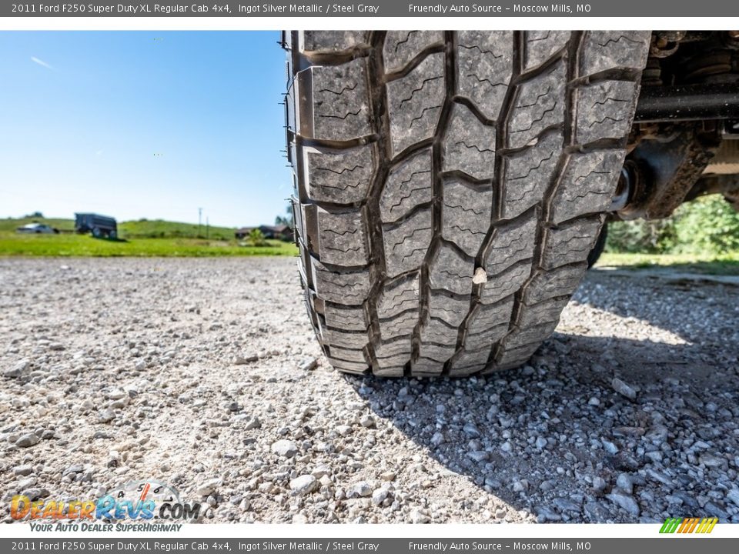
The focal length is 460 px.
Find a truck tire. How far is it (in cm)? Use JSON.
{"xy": [453, 188], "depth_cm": 30.5}
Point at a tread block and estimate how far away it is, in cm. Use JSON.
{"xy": [416, 103], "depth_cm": 28.0}
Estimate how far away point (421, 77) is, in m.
0.28
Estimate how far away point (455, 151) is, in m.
0.29
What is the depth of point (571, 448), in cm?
35.8
